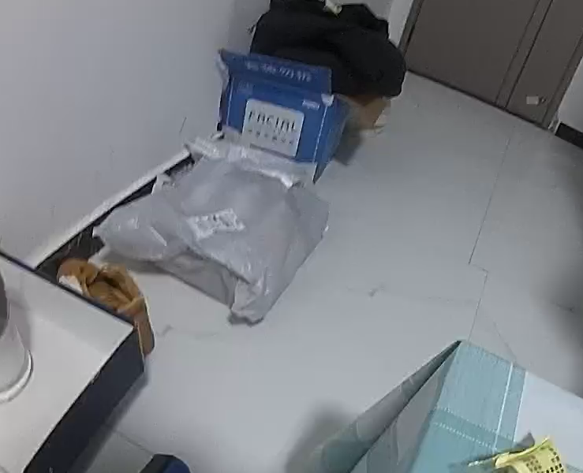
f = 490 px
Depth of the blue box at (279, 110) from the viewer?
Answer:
110.5 cm
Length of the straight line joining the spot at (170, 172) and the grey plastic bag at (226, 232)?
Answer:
30.4 cm
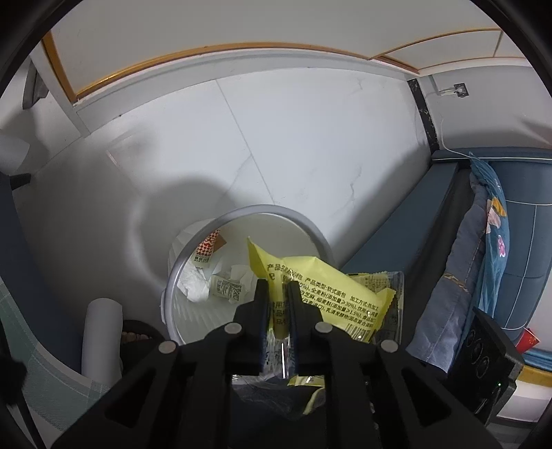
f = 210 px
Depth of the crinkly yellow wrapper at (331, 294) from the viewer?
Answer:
11.1 cm
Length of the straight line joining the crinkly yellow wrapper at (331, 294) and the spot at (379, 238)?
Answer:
52.4 cm
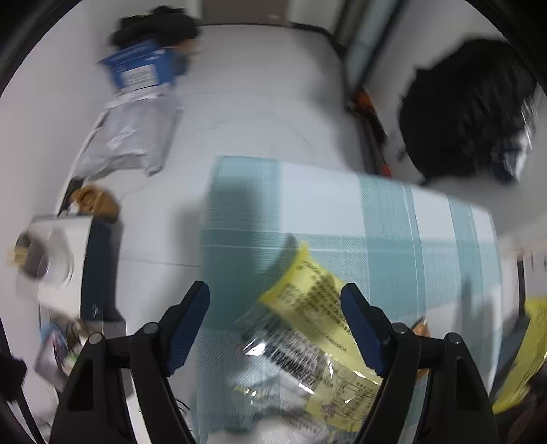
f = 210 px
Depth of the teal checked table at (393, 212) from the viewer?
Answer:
16.7 cm
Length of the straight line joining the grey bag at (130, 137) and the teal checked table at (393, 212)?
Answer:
67.5 cm
